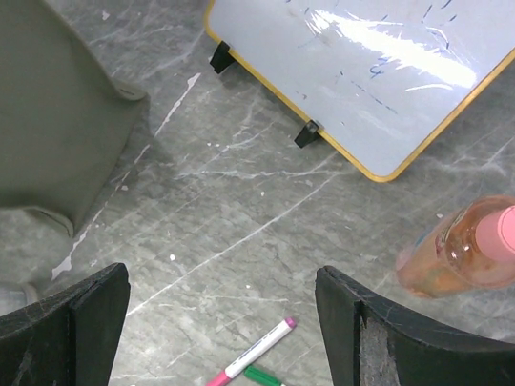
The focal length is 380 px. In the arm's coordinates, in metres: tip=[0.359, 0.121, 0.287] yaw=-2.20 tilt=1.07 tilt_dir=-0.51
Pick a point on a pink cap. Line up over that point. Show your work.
Pink cap: at (505, 233)
Spot straight below the gripper: (288, 283)
Offset right in the picture ≈ 0.133 m
Offset up in the picture ≈ 0.023 m
Picture right, in the arm's axes = (cos(yaw), sin(yaw)) = (cos(-2.20), sin(-2.20)) = (-0.589, -0.808)
Picture up, in the arm's axes = (-sin(yaw), cos(yaw)) = (0.808, -0.589)
Move = offset right × picture right + offset up × picture up = 0.133 × (-0.589, -0.808) + 0.023 × (0.808, -0.589) = (-0.060, -0.121) m
Target = tip + move = (0.359, 0.121) + (-0.060, -0.121) = (0.299, 0.000) m
Length of the move = √((-0.060)² + (-0.121)²) = 0.135 m
Lined up already (within 0.02 m)? 0.135 ≥ 0.02, so no
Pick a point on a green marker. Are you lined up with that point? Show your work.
Green marker: at (257, 375)
Spot straight below the gripper: (288, 283)
Offset right in the picture ≈ -0.033 m
Offset up in the picture ≈ -0.097 m
Picture right, in the arm's axes = (cos(yaw), sin(yaw)) = (cos(-2.20), sin(-2.20)) = (-0.589, -0.808)
Picture up, in the arm's axes = (-sin(yaw), cos(yaw)) = (0.808, -0.589)
Move = offset right × picture right + offset up × picture up = -0.033 × (-0.589, -0.808) + (-0.097) × (0.808, -0.589) = (-0.059, 0.084) m
Target = tip + move = (0.359, 0.121) + (-0.059, 0.084) = (0.300, 0.205) m
Length of the move = √((-0.059)² + 0.084²) = 0.103 m
Lined up (within 0.02 m)? 0.103 ≥ 0.02, so no
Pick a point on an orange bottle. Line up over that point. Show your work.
Orange bottle: at (480, 247)
Spot straight below the gripper: (288, 283)
Offset right in the picture ≈ 0.130 m
Offset up in the picture ≈ 0.018 m
Picture right, in the arm's axes = (cos(yaw), sin(yaw)) = (cos(-2.20), sin(-2.20)) = (-0.589, -0.808)
Picture up, in the arm's axes = (-sin(yaw), cos(yaw)) = (0.808, -0.589)
Move = offset right × picture right + offset up × picture up = 0.130 × (-0.589, -0.808) + 0.018 × (0.808, -0.589) = (-0.062, -0.116) m
Target = tip + move = (0.359, 0.121) + (-0.062, -0.116) = (0.297, 0.005) m
Length of the move = √((-0.062)² + (-0.116)²) = 0.132 m
Lined up already (within 0.02 m)? 0.132 ≥ 0.02, so no
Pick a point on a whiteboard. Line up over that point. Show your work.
Whiteboard: at (382, 71)
Spot straight below the gripper: (288, 283)
Offset right in the picture ≈ 0.101 m
Offset up in the picture ≈ 0.201 m
Picture right, in the arm's axes = (cos(yaw), sin(yaw)) = (cos(-2.20), sin(-2.20)) = (-0.589, -0.808)
Picture up, in the arm's axes = (-sin(yaw), cos(yaw)) = (0.808, -0.589)
Move = offset right × picture right + offset up × picture up = 0.101 × (-0.589, -0.808) + 0.201 × (0.808, -0.589) = (0.103, -0.200) m
Target = tip + move = (0.359, 0.121) + (0.103, -0.200) = (0.462, -0.079) m
Length of the move = √(0.103² + (-0.200)²) = 0.225 m
Lined up already (within 0.02 m)? 0.225 ≥ 0.02, so no
